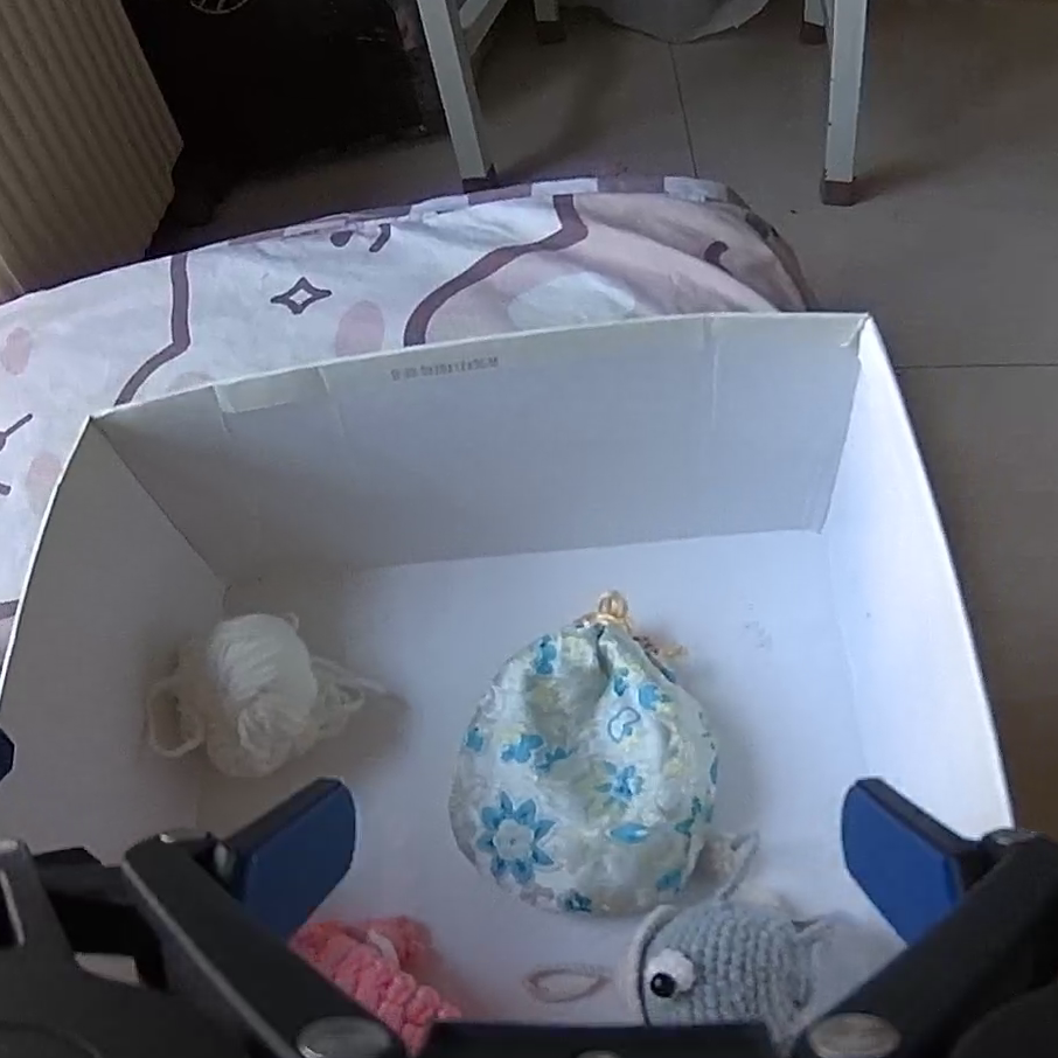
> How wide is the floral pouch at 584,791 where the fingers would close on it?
approximately 0.091 m
